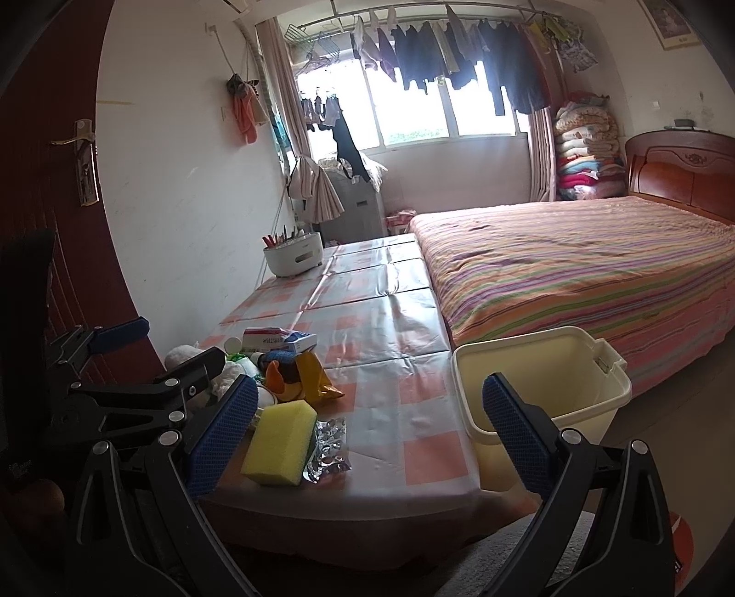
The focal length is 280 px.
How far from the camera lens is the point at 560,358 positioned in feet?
1.164

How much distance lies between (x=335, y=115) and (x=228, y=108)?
966 mm

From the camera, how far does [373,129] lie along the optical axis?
8.416 ft

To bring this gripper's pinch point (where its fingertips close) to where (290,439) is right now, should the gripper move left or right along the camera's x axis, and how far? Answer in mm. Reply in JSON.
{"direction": "left", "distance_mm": 77}

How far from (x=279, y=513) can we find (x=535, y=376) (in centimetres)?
39.1

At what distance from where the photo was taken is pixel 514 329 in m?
0.463

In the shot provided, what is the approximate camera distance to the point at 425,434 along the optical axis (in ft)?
0.878

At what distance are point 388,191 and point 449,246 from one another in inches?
83.56

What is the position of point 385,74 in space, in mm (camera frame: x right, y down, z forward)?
(150, -2200, 2081)

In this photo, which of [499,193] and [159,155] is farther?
[499,193]

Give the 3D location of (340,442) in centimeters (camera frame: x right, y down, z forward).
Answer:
(-3.1, 15.0, 27.3)

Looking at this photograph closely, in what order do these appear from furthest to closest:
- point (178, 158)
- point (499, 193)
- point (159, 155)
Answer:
point (499, 193) → point (178, 158) → point (159, 155)

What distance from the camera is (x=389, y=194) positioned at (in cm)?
281.6

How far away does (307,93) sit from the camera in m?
1.745

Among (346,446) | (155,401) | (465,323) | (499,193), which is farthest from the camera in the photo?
(499,193)

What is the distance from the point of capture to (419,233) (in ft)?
4.304

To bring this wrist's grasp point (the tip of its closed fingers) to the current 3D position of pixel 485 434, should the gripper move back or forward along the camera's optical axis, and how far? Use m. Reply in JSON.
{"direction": "forward", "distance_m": 0.107}

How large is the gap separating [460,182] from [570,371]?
279.2 centimetres

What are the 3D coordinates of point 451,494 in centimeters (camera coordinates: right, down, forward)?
(7.0, 16.7, 19.5)

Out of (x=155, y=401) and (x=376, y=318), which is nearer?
(x=155, y=401)

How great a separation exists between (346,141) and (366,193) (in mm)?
485

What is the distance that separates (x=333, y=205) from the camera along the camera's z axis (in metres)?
2.018

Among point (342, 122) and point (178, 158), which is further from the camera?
point (342, 122)

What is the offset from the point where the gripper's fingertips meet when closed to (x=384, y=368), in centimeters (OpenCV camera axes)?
(2.0, 5.9, 26.6)

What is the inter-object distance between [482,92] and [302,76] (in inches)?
73.77

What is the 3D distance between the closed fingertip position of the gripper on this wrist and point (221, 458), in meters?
0.076

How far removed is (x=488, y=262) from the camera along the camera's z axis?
673 mm
